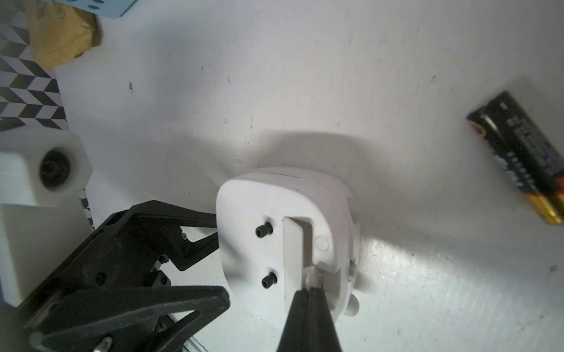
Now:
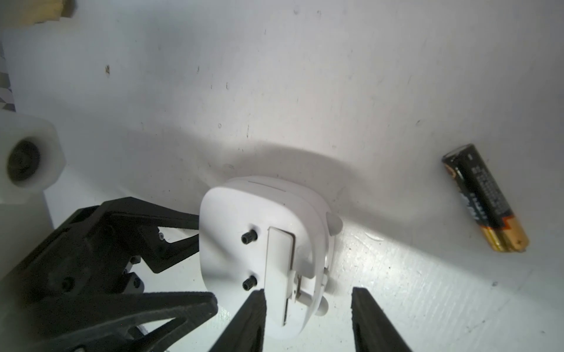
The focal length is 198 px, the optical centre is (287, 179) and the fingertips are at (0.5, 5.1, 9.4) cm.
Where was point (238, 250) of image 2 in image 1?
[254, 245]
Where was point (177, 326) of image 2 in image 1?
[193, 319]
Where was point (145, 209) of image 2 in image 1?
[167, 211]
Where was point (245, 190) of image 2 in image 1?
[256, 180]
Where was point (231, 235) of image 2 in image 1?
[247, 229]
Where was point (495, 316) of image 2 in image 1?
[556, 310]
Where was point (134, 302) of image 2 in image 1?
[151, 295]
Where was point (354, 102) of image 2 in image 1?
[357, 69]
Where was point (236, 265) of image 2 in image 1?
[254, 261]
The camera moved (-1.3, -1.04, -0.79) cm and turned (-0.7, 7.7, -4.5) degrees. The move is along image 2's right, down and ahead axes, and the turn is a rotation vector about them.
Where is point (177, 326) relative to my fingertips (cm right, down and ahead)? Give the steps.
In image 1: (193, 319)
Lens distortion: small
With the camera's turn undone = (193, 319) rotated by (0.7, -7.7, 4.5) degrees = (147, 317)
Disparity in x = 147 - 177 = -30 px
Pixels from centre = 147 - 287 = -140 px
Depth = (focal length · move right - pixels from centre · move ahead) / disparity = (198 · (-1.3) - (-140) · (-0.79)) / (-30) = (-257.4 - 110.6) / (-30) = -368 / (-30) = 12.3 cm
Right of the camera ≈ -6.9 cm
Down from the camera ≈ 8.6 cm
From the fingertips = (right, down, depth) - fingertips = (-6.9, 8.6, 12.3) - (0.5, 5.1, 9.4) = (-7.4, 3.5, 2.9) cm
If I closed now, would that point be between the fingertips? no
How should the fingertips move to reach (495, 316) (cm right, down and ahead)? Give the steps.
In image 1: (556, 310)
Lens distortion: small, but non-square pixels can throw off triangulation
Estimated depth ≈ 10.4 cm
Right of the camera ≈ 11.0 cm
Down from the camera ≈ 6.8 cm
From the fingertips = (right, down, depth) - fingertips = (11.0, 6.8, 10.4) - (0.5, 5.1, 9.4) = (10.5, 1.7, 1.0) cm
If I closed now, would that point be between the fingertips? no
